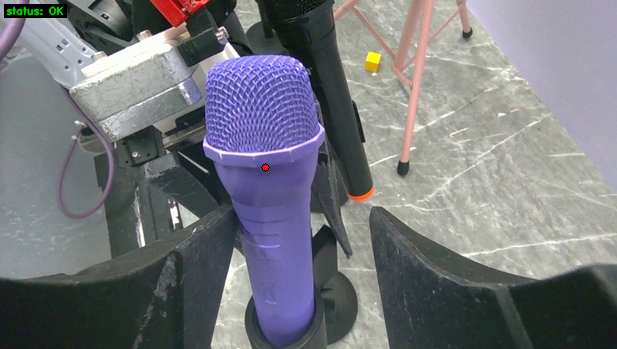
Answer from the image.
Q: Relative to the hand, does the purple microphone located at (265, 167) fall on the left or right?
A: Left
